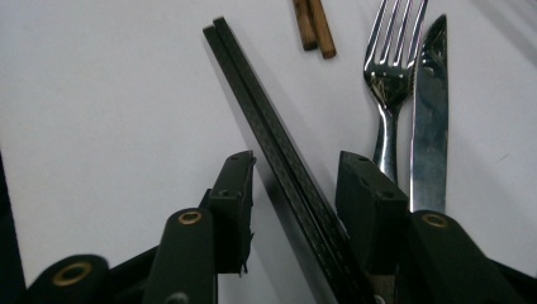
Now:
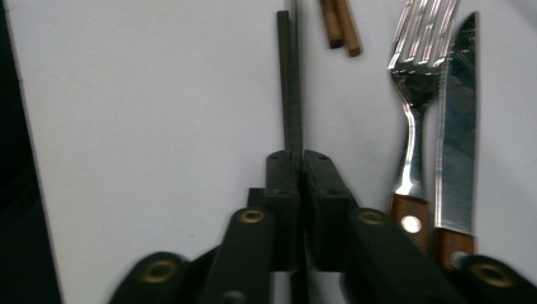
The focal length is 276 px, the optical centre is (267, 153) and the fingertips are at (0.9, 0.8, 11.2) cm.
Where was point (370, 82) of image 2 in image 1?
[345, 84]
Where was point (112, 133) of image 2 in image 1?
[84, 139]
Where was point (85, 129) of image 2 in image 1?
[56, 135]
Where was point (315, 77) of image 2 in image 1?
[291, 79]
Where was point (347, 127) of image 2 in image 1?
[322, 128]
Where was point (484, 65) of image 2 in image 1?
[453, 66]
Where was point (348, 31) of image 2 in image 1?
[322, 33]
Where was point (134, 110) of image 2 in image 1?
[108, 115]
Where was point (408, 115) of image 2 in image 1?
[381, 116]
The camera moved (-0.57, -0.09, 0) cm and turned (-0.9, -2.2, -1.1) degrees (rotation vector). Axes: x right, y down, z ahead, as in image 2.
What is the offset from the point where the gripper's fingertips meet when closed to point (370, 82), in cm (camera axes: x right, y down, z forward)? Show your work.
Match in image 1: (345, 84)
Lens distortion: small
Corrected for the turn = (345, 84) rotated by (0.9, 2.2, 1.1) degrees = (358, 80)
Parallax in x = 358 − 370 = -12 px
Pixels from centre = 358 − 267 = 91 px
Depth = (focal length × move right − pixels from centre × move ahead) / parallax = (276 × (-0.57) − 91 × 0) / (-12) = (-157.32 − 0) / (-12) = -157.32 / (-12) = 13.1 cm
Right of the camera = (x − centre x) × depth / focal length = (370 − 267) × 13.1 / 276 = 4.9 cm
Down from the camera = (y − centre y) × depth / focal length = (82 − 153) × 13.1 / 276 = -3.4 cm
Offset = (right, down, depth) − fingertips = (4.9, -3.4, 13.1) − (0.9, 0.8, 11.2) = (4.0, -4.2, 1.9) cm
Between the fingers? no
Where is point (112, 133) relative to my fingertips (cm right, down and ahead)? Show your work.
Match in image 1: (84, 139)
Lens distortion: small
Corrected for the turn = (84, 139) rotated by (0.9, 2.2, 1.1) degrees = (99, 132)
Parallax in x = 99 − 112 = -13 px
Pixels from centre = 99 − 267 = -168 px
Depth = (focal length × move right − pixels from centre × move ahead) / parallax = (276 × (-0.57) − (-168) × 0) / (-13) = (-157.32 − 0) / (-13) = -157.32 / (-13) = 12.1 cm
Right of the camera = (x − centre x) × depth / focal length = (112 − 267) × 12.1 / 276 = -6.8 cm
Down from the camera = (y − centre y) × depth / focal length = (133 − 153) × 12.1 / 276 = -0.9 cm
Offset = (right, down, depth) − fingertips = (-6.8, -0.9, 12.1) − (0.9, 0.8, 11.2) = (-7.7, -1.7, 0.9) cm
Between the fingers? no
